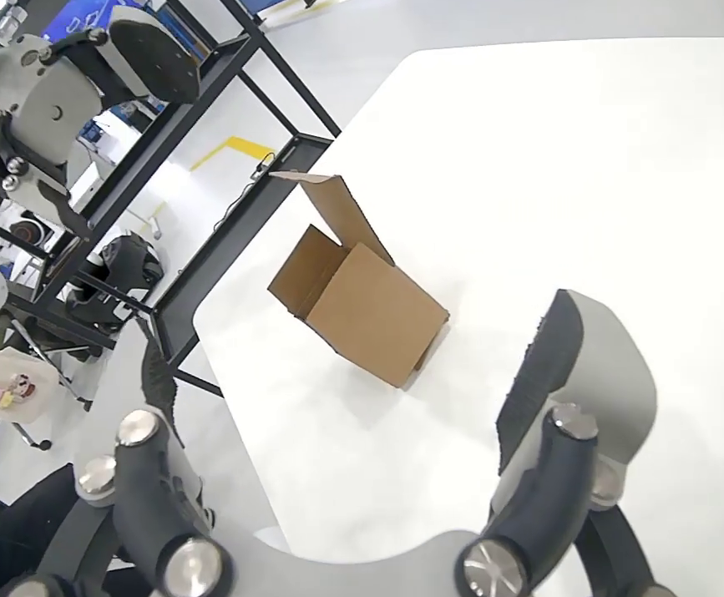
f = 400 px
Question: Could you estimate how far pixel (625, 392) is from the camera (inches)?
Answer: 3.3 in

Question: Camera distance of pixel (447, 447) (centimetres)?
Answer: 32.0 cm

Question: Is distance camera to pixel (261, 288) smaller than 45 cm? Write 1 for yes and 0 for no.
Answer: 0

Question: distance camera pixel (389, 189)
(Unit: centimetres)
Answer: 51.3 cm

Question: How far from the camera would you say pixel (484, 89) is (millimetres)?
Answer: 496 mm

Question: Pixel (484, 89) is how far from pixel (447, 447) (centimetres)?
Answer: 43.0 cm

